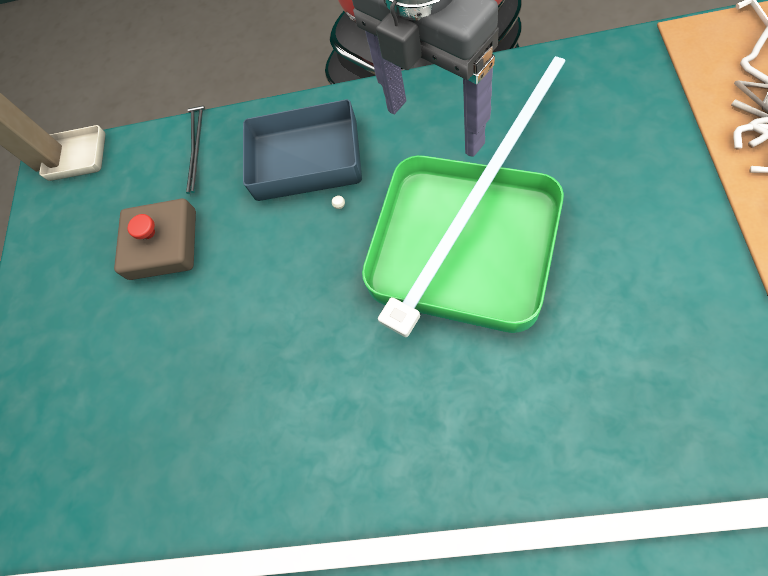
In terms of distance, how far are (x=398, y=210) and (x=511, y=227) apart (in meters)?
0.21

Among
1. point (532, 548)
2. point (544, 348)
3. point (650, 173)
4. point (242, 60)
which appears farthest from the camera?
point (242, 60)

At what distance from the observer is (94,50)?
7.880 ft

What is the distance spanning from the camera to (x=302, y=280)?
0.97 m

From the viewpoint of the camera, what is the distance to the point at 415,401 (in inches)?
33.73

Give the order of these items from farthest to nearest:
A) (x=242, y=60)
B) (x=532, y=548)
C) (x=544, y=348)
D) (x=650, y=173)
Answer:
(x=242, y=60) > (x=650, y=173) > (x=544, y=348) > (x=532, y=548)

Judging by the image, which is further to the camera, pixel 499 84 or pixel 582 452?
pixel 499 84

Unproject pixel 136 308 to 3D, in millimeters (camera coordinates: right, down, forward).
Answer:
(-470, 39, 1004)

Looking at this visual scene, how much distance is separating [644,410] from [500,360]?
0.733ft

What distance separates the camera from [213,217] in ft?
3.46

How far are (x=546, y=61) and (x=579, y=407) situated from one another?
27.14 inches

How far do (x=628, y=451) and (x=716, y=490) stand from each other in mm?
122

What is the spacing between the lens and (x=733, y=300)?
2.745 feet

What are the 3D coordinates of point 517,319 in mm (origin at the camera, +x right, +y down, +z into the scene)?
(221, 52, 875)

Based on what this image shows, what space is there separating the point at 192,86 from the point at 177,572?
77.64 inches

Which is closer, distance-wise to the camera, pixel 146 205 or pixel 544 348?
pixel 544 348

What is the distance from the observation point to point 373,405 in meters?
0.86

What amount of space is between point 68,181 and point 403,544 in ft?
3.31

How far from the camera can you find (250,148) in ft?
3.50

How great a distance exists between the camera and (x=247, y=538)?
32.27 inches

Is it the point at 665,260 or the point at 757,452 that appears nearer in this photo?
the point at 757,452

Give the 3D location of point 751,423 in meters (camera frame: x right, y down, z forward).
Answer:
(0.535, 0.197, 0.769)

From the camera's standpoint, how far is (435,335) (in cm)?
89.2
